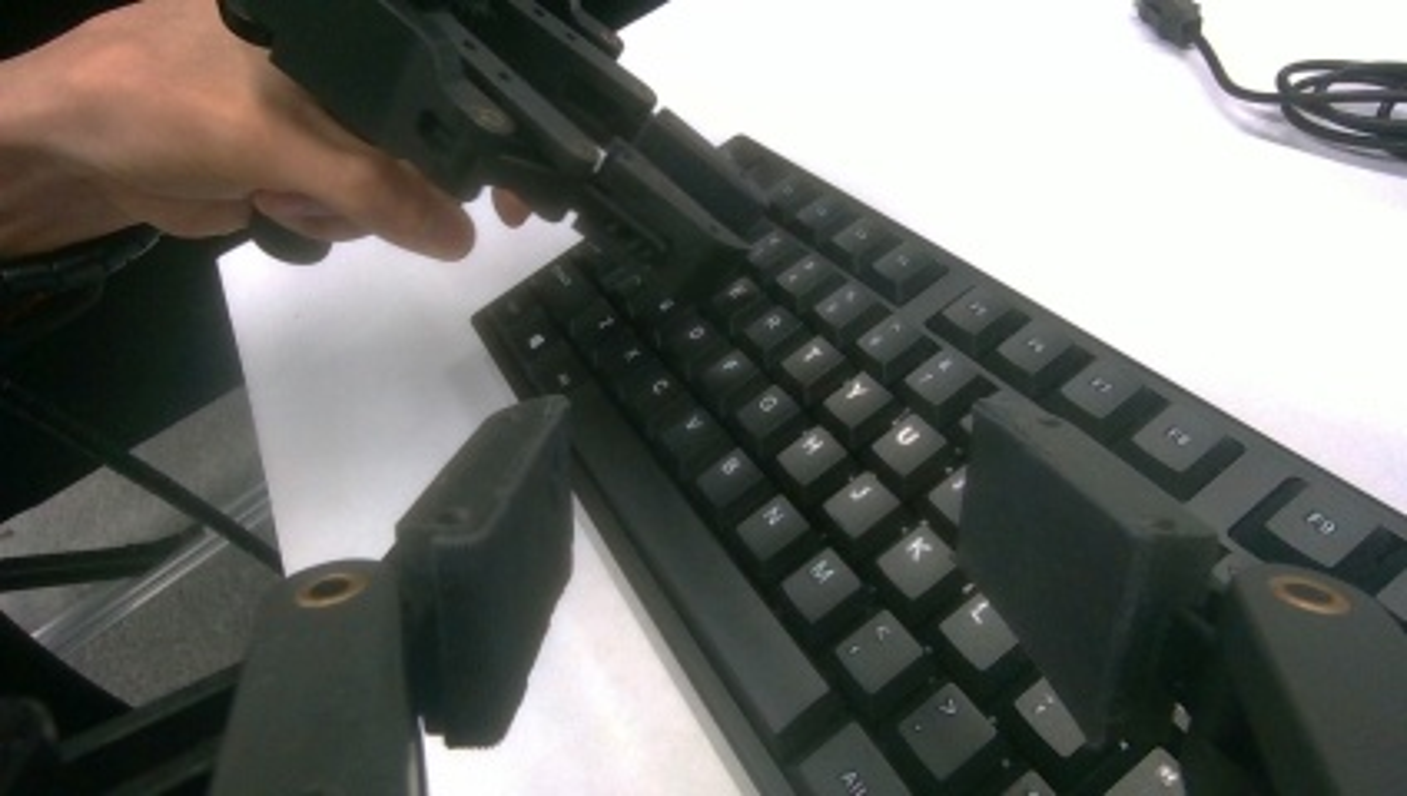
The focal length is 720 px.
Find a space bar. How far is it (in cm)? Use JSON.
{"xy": [778, 688], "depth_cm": 14.9}
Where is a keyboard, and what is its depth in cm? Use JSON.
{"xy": [774, 399], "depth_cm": 19.3}
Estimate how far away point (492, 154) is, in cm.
15.6
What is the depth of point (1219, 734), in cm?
6.5
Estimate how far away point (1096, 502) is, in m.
0.073
